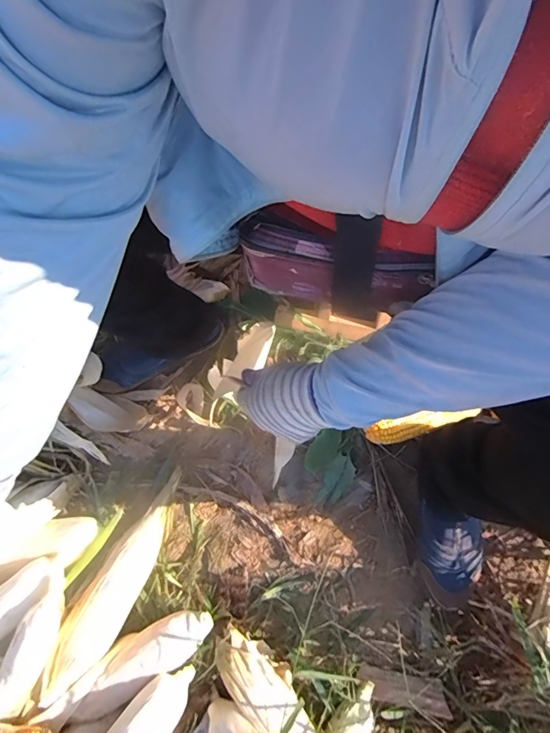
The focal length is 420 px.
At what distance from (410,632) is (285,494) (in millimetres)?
254

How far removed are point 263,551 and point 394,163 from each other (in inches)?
22.87

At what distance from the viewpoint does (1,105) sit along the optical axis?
18.4 cm

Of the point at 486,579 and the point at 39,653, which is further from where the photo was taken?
the point at 486,579

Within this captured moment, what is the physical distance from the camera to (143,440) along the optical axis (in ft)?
2.163

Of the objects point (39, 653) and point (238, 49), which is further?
point (39, 653)

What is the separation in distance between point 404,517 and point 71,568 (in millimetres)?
483

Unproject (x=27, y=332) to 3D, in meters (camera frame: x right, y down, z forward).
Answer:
(-0.156, -0.021, 0.265)

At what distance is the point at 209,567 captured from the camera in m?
0.629

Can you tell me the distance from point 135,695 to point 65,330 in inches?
20.41

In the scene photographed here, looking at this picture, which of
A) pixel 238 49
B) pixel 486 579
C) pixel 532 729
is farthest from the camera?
pixel 486 579

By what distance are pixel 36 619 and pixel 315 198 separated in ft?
1.988

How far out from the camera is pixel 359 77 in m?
0.157

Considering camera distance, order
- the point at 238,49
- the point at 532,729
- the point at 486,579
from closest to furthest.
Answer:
the point at 238,49 < the point at 532,729 < the point at 486,579

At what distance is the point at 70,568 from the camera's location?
59.4 cm

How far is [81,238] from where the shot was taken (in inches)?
9.68

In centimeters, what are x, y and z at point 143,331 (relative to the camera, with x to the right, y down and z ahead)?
(-20.5, -5.4, 65.9)

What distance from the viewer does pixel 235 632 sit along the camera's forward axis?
1.865 ft

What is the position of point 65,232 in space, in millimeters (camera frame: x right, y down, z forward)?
(-118, -76, 238)

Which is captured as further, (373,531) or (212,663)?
(373,531)

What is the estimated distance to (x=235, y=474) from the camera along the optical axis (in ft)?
2.152

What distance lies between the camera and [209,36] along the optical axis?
162 mm

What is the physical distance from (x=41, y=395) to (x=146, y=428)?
1.231 feet
